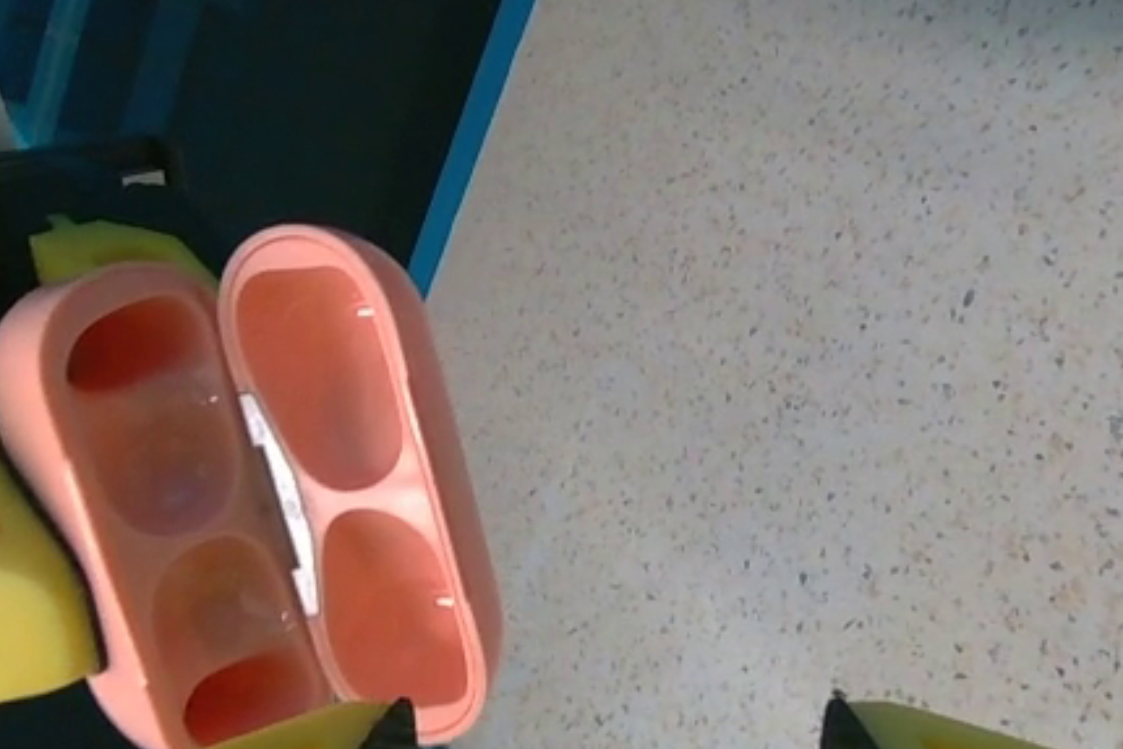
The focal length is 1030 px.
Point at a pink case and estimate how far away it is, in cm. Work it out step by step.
Location: (118, 366)
Edge pixels: (76, 554), (461, 458)
Span in the image = √((461 − 76)² + (554 − 458)²) = 397 px
Physical span ≈ 4.2 cm
Distance = focal length × physical span ÷ span in the image = 1030 × 4.2 ÷ 397 = 10.9 cm
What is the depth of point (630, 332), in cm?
45.5
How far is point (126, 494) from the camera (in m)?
0.113
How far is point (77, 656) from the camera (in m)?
0.110
